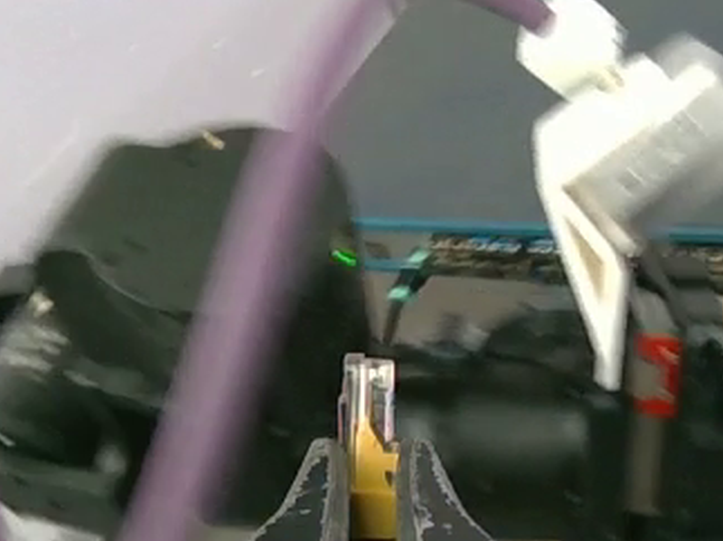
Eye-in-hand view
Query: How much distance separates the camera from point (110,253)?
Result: 18.7 cm
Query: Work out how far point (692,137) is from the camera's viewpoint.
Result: 19.0 cm
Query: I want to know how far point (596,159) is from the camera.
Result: 19.2 cm
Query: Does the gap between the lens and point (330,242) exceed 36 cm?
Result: no
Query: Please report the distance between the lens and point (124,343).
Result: 20.8 cm
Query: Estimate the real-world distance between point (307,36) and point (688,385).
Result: 91.0 cm
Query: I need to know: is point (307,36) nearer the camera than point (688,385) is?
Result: no
